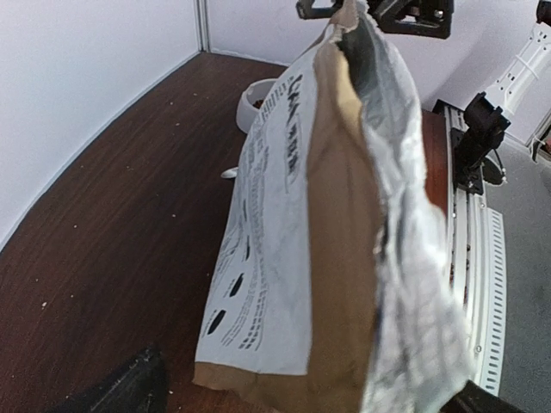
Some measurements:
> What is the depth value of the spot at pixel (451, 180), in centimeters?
50.2 centimeters.
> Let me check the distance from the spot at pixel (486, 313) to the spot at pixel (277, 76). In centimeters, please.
67.4 centimeters.
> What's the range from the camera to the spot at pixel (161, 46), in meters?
0.622 meters.
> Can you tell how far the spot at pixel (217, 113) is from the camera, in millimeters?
567 millimeters.
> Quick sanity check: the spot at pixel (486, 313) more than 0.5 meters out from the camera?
No.
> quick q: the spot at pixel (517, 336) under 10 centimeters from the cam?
No.
